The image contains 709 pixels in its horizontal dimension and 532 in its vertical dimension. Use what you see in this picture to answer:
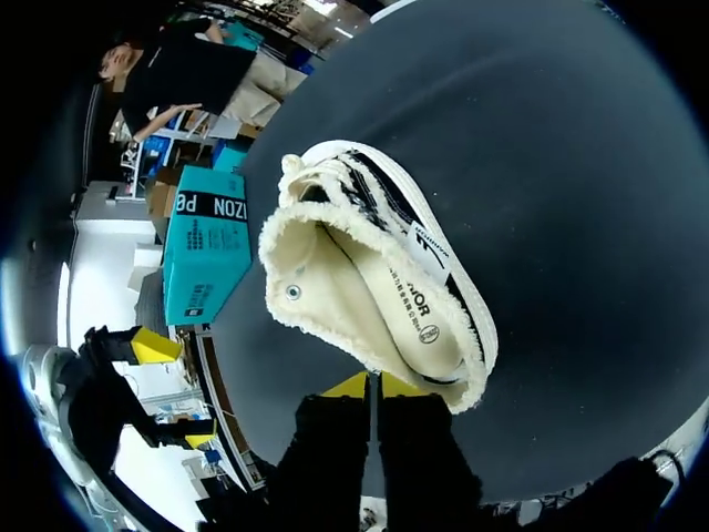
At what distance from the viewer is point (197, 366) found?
89.6 centimetres

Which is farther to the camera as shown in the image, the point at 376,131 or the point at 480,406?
the point at 376,131

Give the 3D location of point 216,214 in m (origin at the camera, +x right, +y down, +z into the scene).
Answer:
(-0.267, -0.118, 0.333)

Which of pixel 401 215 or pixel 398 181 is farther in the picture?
pixel 398 181

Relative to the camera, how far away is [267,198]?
1.137ft

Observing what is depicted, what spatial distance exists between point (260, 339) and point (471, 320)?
0.340 m

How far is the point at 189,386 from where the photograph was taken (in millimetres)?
856

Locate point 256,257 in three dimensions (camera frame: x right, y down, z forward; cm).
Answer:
(-19.1, -4.1, 36.1)

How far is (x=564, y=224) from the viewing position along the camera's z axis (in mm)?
119

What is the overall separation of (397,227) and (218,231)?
1.098ft

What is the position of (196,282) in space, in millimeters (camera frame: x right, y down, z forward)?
(-311, 1, 337)

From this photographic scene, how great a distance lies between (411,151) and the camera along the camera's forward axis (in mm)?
192

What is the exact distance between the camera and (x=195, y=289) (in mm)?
358

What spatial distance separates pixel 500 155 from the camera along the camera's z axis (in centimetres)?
14.5

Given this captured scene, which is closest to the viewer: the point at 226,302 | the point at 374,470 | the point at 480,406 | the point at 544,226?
the point at 544,226

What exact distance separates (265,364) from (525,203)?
1.346ft

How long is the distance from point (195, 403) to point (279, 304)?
4.391 feet

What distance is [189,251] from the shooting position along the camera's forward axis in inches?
10.97

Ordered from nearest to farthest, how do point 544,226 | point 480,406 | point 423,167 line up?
1. point 544,226
2. point 480,406
3. point 423,167

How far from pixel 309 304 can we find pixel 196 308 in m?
0.461

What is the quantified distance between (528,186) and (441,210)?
7.6 centimetres

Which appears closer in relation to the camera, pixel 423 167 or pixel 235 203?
pixel 423 167

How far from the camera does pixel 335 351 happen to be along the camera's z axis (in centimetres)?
24.9
